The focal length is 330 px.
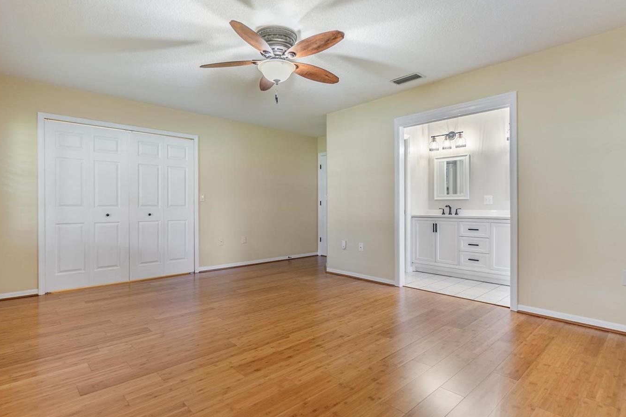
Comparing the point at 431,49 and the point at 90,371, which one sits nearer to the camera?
the point at 90,371

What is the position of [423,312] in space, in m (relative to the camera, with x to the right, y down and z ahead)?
(1.06, 1.01, 3.22)

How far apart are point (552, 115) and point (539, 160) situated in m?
0.41

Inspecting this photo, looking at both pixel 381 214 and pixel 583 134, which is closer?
pixel 583 134

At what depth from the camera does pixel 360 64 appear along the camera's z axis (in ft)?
11.0

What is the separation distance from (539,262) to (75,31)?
4533mm

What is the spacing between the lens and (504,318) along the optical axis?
3.07 meters

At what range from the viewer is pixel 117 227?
4327 mm

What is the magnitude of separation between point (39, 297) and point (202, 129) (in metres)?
3.08

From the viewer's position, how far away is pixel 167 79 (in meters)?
3.69

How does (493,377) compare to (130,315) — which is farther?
(130,315)

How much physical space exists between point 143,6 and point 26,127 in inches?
99.2

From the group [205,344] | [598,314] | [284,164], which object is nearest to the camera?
[205,344]

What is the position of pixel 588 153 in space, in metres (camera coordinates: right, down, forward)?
(2.34, -0.47, 2.92)

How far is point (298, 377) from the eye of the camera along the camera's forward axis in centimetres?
197

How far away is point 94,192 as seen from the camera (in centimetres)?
413

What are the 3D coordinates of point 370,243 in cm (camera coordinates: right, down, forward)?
(79, 49, 460)

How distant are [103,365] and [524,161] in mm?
3871

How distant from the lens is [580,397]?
1.81 metres

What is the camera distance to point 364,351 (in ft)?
7.66

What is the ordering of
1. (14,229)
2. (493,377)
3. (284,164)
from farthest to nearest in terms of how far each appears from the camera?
(284,164), (14,229), (493,377)

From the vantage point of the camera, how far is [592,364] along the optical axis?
220 centimetres

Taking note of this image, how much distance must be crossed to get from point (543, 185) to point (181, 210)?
4530 mm
